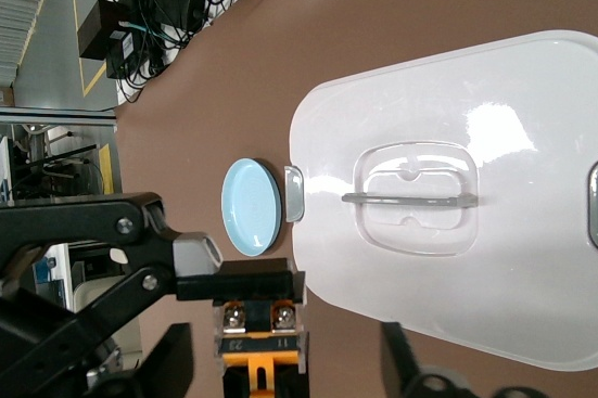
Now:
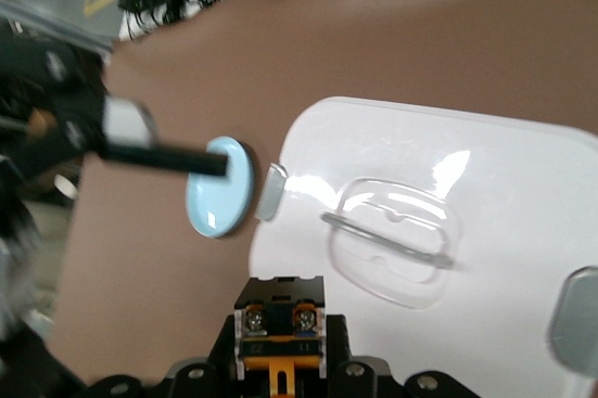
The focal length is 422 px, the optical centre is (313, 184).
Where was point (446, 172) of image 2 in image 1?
[442, 116]
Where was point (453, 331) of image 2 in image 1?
[499, 262]
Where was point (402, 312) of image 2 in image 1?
[446, 262]
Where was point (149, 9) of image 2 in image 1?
[135, 69]
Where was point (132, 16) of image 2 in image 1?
[123, 81]
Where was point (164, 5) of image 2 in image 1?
[147, 60]
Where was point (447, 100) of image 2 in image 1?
[430, 49]
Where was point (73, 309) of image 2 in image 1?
hidden
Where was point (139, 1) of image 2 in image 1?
[124, 65]
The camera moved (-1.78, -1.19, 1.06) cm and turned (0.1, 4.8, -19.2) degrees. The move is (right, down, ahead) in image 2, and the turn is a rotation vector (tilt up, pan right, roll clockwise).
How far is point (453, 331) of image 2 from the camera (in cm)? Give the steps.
Match in image 1: (499, 262)
Lens distortion: small
Without the rotation = (499, 262) rotated by (-0.1, -4.8, 19.2) degrees = (424, 310)
Disparity in x = 424 - 453 = -29 px
Pixels from centre = 424 - 313 = 111 px
Depth = (focal length * move right - pixels from centre * move ahead) / disparity = (422 * (-1.78) - 111 * 1.06) / (-29) = (-751.16 - 117.66) / (-29) = -868.82 / (-29) = 30.0 cm
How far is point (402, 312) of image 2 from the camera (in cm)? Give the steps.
Match in image 1: (446, 262)
Lens distortion: small
Without the rotation = (446, 262) rotated by (-0.1, -4.8, 19.2) degrees = (377, 294)
Disparity in x = 377 - 402 = -25 px
Pixels from centre = 377 - 313 = 64 px
Depth = (focal length * move right - pixels from centre * move ahead) / disparity = (422 * (-1.78) - 64 * 1.06) / (-25) = (-751.16 - 67.84) / (-25) = -819 / (-25) = 32.8 cm
